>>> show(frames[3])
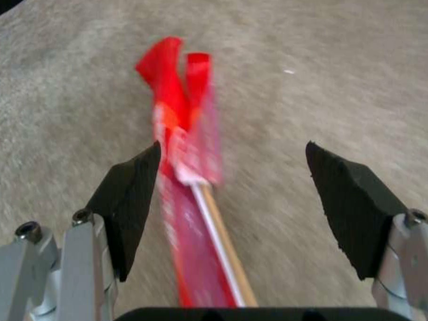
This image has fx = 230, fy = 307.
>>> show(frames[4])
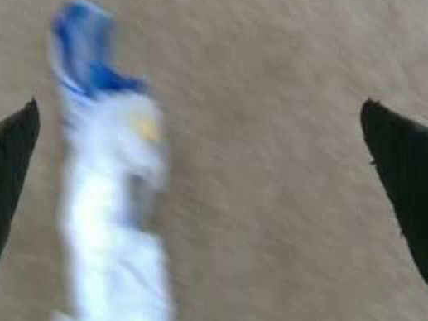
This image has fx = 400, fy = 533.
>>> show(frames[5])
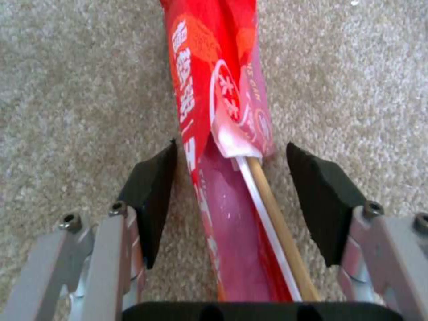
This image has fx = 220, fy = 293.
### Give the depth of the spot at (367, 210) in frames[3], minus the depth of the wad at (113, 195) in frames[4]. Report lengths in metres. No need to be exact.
-0.10

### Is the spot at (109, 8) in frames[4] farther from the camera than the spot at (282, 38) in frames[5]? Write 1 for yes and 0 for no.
1

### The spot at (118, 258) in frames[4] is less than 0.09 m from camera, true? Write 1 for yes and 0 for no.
0

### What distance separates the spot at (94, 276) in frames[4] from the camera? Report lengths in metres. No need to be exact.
0.19

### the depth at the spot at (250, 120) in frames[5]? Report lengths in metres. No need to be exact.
0.12

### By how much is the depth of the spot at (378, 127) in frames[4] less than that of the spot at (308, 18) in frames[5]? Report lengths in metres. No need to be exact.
0.06

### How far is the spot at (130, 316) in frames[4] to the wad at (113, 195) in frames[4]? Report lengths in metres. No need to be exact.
0.04

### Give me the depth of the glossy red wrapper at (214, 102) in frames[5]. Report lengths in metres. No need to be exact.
0.11

